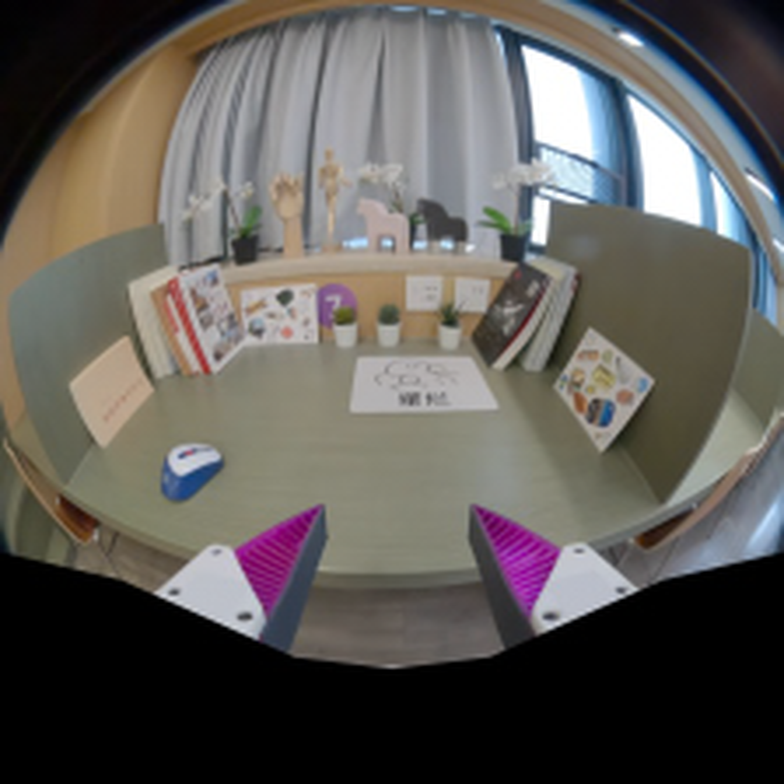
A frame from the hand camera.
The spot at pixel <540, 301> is 0.16 metres above the table.
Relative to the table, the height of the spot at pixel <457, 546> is 0.00 metres.
